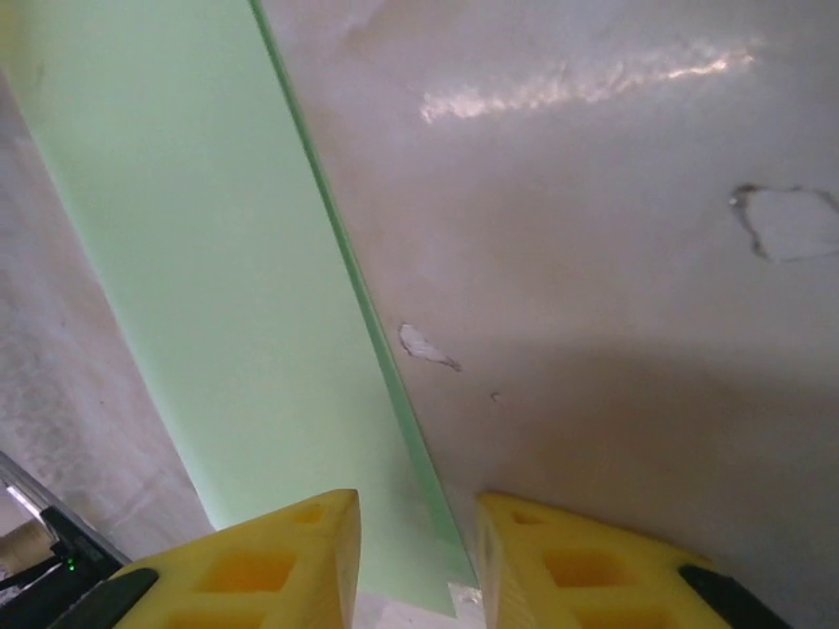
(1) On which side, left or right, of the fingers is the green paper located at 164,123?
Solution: That's left.
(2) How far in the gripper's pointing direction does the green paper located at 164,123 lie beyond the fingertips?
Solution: That'd be 3.8cm.
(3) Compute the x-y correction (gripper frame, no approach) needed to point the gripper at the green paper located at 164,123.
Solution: It's 5.0cm to the left and 6.4cm up.
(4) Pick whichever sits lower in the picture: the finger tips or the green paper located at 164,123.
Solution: The finger tips are lower in the picture.
